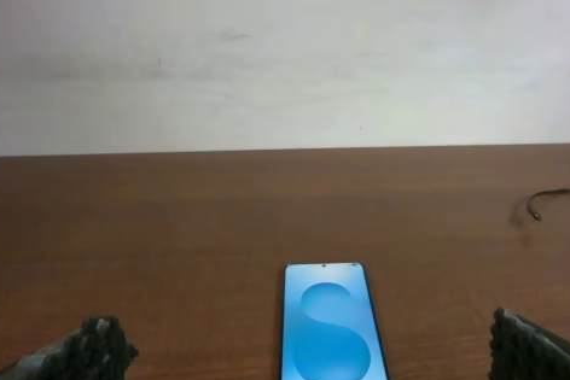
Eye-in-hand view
The straight-line distance between the gripper tips and the phone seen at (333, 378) is 19.7 centimetres.
